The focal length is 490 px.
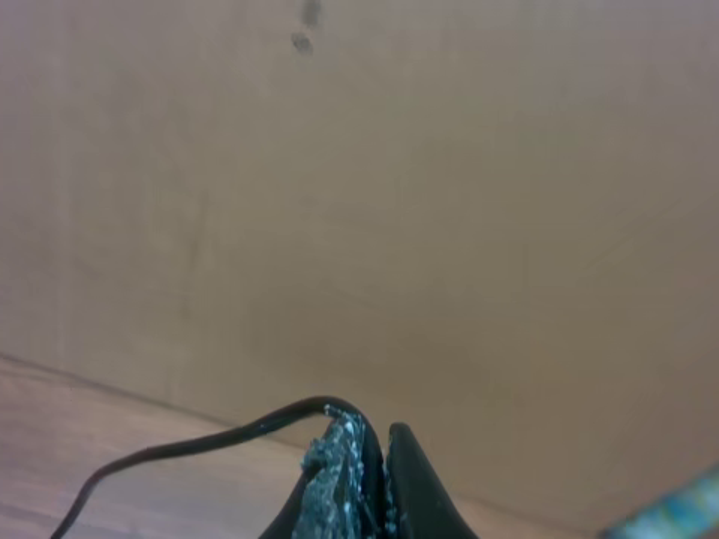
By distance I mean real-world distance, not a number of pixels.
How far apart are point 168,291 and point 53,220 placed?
133 mm

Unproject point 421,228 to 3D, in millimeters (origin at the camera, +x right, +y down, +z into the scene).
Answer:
(58, -38, 446)

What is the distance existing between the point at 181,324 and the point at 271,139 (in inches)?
10.73

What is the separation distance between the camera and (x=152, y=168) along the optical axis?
0.46 meters

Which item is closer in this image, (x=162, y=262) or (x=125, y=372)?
(x=162, y=262)

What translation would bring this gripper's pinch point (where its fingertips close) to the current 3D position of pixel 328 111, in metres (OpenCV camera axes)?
(-0.029, -0.162, 0.299)

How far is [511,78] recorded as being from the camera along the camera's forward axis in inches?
13.88

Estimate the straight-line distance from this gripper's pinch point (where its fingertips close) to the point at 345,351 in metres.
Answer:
0.47

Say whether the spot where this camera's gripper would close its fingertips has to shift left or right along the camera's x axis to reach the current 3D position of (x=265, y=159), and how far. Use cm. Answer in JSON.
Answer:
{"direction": "left", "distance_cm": 8.6}

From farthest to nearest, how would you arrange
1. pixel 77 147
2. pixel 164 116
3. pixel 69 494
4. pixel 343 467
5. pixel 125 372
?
pixel 125 372 > pixel 69 494 > pixel 77 147 > pixel 164 116 > pixel 343 467

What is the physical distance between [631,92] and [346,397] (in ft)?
1.48

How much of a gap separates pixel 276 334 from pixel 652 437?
0.47 m

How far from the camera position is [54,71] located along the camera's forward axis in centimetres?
41.0

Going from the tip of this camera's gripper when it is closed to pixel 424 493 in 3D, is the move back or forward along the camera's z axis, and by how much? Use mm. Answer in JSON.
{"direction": "back", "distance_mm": 31}

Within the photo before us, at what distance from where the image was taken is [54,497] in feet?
1.82

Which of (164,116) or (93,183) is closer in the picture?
(164,116)

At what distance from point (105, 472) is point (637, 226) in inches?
25.01

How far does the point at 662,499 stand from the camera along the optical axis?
649mm

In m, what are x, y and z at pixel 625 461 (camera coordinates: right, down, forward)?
(0.345, 0.250, 0.611)

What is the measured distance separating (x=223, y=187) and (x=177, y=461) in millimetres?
375

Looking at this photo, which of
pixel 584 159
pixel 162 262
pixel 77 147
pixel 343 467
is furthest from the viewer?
pixel 162 262

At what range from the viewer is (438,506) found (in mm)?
61

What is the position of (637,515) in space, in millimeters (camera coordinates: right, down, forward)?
(403, 357, 681)

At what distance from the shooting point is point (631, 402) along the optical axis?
21.29 inches

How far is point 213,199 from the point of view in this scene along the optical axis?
0.47 metres

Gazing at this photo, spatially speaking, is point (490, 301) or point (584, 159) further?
point (490, 301)

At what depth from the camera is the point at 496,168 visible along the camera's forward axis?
1.305ft
